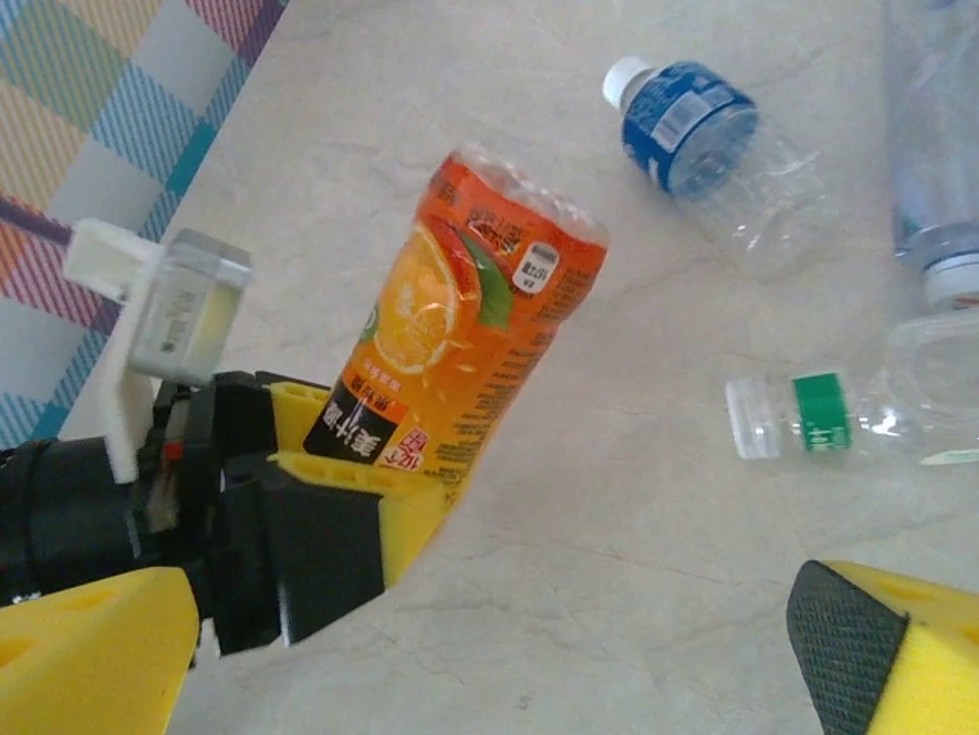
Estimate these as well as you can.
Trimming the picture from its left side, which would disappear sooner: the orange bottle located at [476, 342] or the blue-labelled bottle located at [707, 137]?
the orange bottle
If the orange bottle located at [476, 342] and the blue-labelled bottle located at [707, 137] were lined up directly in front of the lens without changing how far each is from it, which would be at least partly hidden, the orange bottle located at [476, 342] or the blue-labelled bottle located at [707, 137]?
the blue-labelled bottle
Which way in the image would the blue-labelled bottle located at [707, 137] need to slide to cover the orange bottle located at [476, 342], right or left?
left
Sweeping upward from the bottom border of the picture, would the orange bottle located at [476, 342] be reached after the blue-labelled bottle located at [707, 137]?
no
